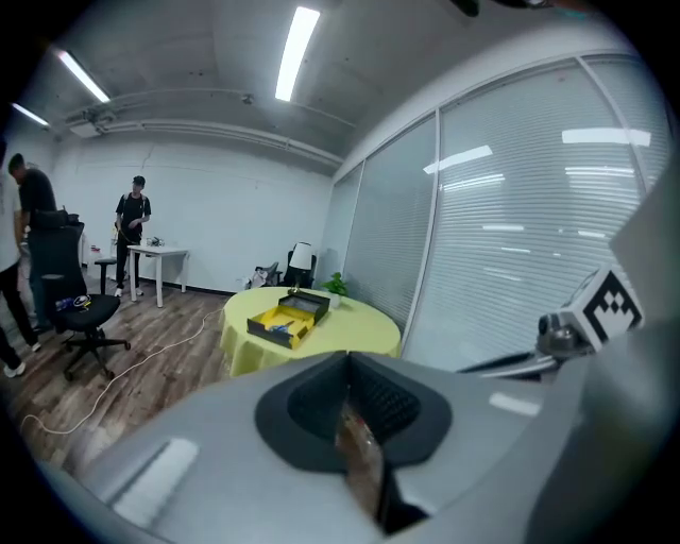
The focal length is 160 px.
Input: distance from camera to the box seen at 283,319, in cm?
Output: 69.6 centimetres.
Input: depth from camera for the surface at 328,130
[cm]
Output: 236.6 centimetres.
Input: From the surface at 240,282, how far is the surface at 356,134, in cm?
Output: 321.7 centimetres.
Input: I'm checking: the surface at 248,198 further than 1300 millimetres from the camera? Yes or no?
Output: Yes.
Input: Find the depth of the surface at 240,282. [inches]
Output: 102.7 inches.
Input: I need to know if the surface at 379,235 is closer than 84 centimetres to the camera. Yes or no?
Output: No.
